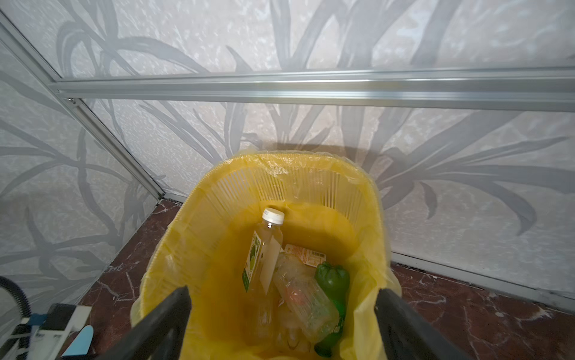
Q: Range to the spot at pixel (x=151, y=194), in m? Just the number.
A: 0.770
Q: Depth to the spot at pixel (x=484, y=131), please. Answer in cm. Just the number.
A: 24.8
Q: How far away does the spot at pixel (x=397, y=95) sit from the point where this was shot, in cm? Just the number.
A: 22.4
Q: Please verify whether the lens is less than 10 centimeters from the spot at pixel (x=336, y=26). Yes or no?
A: no
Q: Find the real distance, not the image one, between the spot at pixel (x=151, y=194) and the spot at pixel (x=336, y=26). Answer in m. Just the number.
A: 0.801
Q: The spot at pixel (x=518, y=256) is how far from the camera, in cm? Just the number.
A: 36.3
